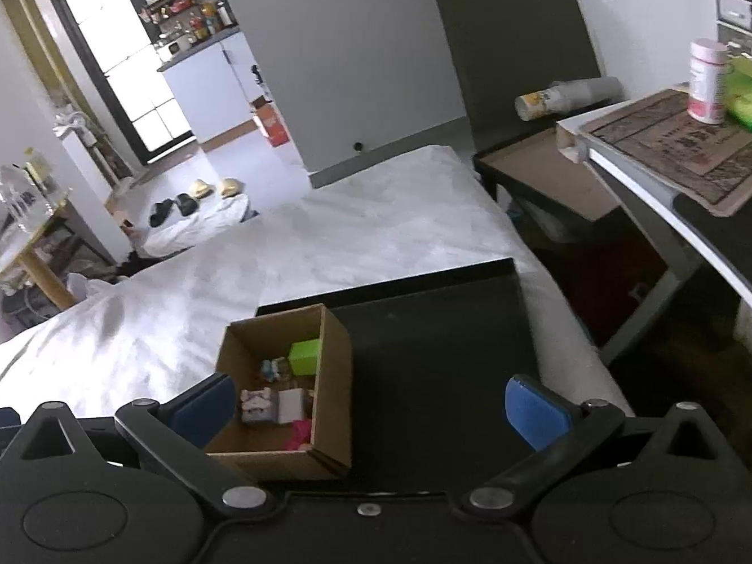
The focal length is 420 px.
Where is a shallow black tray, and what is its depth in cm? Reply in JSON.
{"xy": [440, 342], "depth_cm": 52.1}
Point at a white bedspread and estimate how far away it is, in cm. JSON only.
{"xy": [412, 215], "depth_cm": 73.0}
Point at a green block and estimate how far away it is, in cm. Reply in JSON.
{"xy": [302, 355], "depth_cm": 51.0}
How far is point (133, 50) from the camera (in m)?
2.466
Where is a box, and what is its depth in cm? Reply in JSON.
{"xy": [239, 350], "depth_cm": 54.3}
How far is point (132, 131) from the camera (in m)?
2.837
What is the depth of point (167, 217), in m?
2.158
